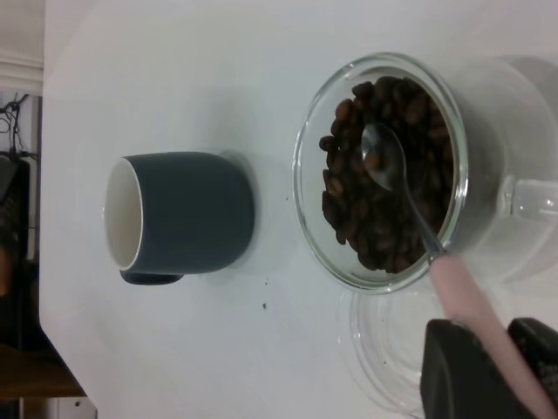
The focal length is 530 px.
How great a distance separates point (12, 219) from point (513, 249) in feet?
4.602

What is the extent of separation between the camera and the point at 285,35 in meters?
0.364

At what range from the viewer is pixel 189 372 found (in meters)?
0.492

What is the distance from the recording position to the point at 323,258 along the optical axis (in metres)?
0.223

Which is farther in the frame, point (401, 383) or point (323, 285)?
point (323, 285)

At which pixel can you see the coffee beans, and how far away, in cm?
(363, 206), 21.4 cm

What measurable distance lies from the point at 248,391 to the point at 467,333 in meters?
0.325

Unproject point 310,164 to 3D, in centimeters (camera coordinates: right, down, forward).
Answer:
(1.6, -2.2, 23.3)

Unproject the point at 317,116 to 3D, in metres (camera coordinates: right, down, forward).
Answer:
(0.018, -0.041, 0.221)

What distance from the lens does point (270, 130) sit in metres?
0.379

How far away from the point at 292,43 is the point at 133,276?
0.216 meters

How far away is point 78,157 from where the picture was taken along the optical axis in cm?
74.7

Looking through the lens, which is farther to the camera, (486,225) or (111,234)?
(111,234)

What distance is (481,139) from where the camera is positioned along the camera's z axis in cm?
18.1

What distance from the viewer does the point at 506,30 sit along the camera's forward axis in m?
0.237

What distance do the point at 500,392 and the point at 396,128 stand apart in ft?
0.406

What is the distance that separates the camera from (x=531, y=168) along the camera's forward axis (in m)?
0.229

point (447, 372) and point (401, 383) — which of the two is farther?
point (401, 383)
